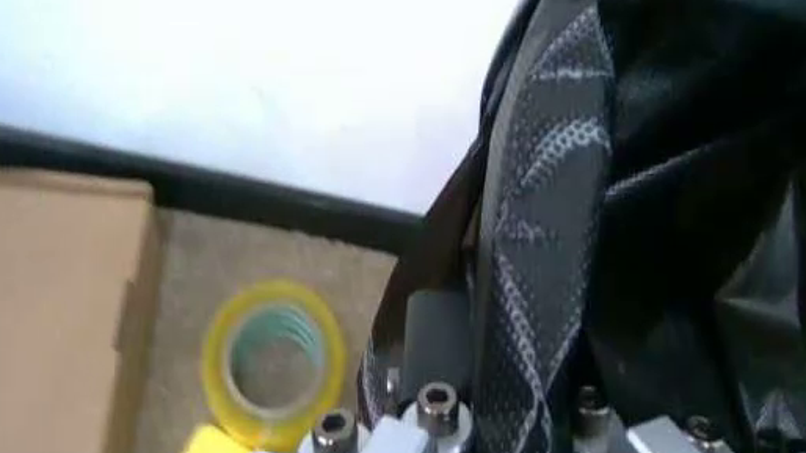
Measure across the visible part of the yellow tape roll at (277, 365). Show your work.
Actual size ≈ 11.9 cm
Edge pixels: (204, 351), (342, 379)
Size in the image = √((342 − 204)² + (379 − 351)²) = 141 px
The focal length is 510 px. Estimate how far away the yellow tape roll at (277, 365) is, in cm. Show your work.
Distance from the camera = focal length × actual size / size in the image = 510 × 11.9 / 141 = 43.0 cm
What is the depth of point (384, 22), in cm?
41.4
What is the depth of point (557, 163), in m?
0.098
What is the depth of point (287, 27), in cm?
41.4
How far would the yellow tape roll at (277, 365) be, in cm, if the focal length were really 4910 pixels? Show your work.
Distance from the camera = focal length × actual size / size in the image = 4910 × 11.9 / 141 = 414.4 cm
